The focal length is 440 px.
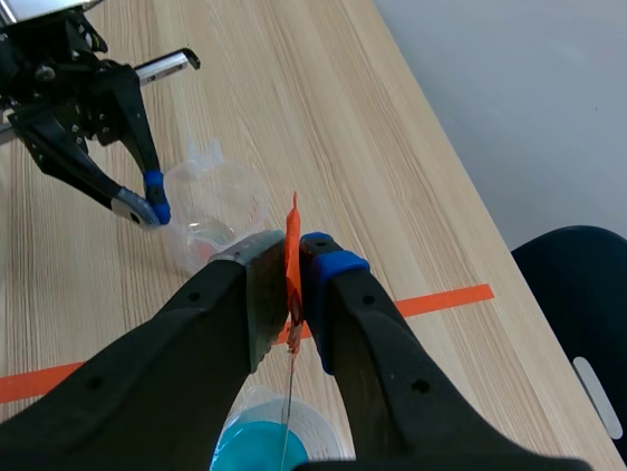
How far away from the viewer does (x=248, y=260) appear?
105mm

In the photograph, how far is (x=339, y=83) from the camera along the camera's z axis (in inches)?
25.99

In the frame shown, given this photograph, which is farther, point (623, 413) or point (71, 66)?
point (623, 413)

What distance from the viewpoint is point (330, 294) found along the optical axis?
0.099 meters

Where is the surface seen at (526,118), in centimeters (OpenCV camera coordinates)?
(45.7, -25.1, 91.5)

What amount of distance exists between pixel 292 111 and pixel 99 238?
30.0cm

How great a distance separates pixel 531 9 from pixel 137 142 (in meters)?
0.795

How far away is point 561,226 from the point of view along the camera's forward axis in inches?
42.45

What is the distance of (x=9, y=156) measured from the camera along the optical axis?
44.9cm

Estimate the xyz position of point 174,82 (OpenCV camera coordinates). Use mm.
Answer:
(-177, -196, 566)

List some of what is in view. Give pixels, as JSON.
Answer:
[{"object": "beaker", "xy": [266, 455]}]

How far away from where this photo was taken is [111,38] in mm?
573

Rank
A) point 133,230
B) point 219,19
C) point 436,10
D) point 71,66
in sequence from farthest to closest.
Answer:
point 436,10 > point 219,19 > point 133,230 > point 71,66

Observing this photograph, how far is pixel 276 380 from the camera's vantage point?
0.407 m

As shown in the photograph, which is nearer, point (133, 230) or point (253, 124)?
point (133, 230)

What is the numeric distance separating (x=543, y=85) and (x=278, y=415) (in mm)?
833

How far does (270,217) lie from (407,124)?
287mm

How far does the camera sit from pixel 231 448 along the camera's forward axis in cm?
35.6
